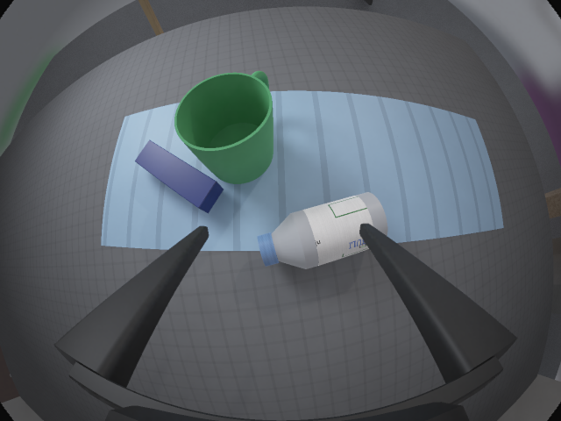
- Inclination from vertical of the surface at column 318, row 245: 72 degrees
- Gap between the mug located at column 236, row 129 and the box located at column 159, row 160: 6 mm
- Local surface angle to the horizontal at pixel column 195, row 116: 89 degrees
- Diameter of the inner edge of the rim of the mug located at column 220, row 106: 83 mm
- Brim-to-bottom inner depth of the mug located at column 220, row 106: 82 mm
